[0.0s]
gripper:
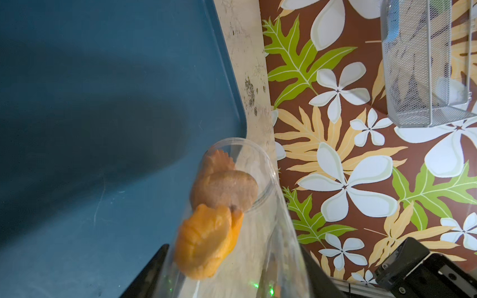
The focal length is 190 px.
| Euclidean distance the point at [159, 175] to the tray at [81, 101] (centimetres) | 7.7 |
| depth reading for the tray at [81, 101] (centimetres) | 11.3 |
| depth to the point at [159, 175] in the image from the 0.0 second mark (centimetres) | 16.5 |
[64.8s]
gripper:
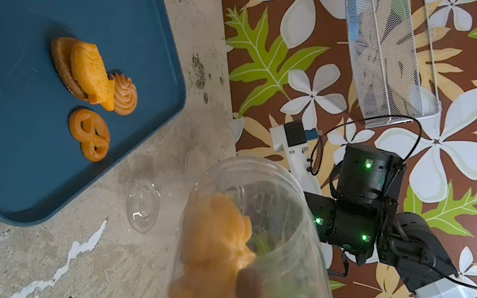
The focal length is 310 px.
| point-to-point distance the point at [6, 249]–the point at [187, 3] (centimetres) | 43.3 |
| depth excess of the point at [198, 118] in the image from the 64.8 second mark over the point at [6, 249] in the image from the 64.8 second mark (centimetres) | 31.4 |
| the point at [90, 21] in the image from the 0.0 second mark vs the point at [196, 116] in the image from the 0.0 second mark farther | point at [196, 116] in the image from the 0.0 second mark |
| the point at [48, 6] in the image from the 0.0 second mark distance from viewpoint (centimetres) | 10.0 |
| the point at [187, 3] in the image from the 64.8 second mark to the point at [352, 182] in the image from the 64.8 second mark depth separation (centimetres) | 16.2 |
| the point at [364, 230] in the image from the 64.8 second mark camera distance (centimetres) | 37.1 |
